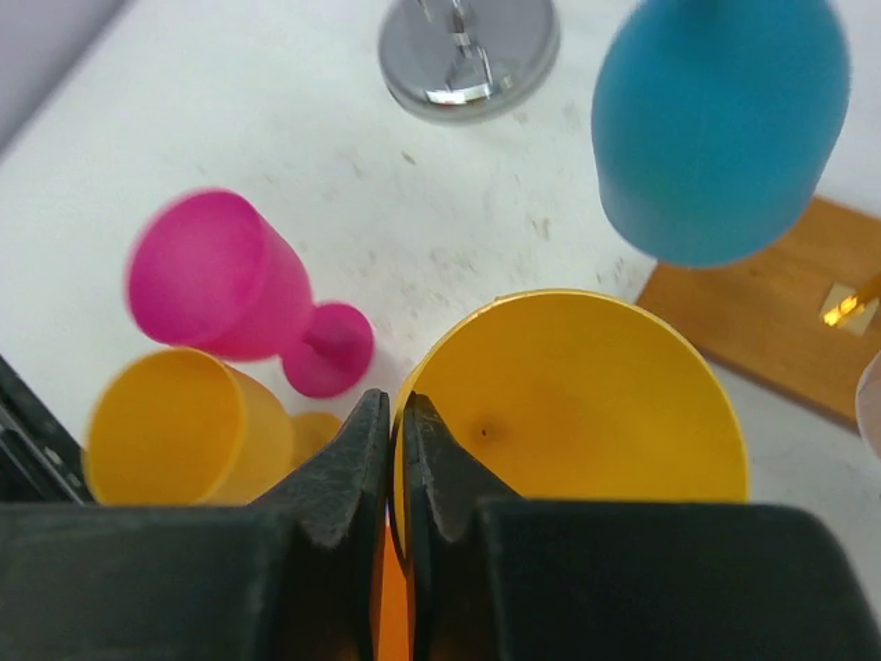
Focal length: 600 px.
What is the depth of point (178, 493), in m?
0.306
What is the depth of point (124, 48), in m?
0.610
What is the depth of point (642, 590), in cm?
3.1
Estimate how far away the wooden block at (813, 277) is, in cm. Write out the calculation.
True size ≈ 12.1 cm
Endpoints: (762, 383), (847, 209)
Apparent size = √((847 - 762)² + (383 - 209)²) = 194 px
Distance from the camera = focal length · true size / apparent size = 600 · 12.1 / 194 = 37.4 cm
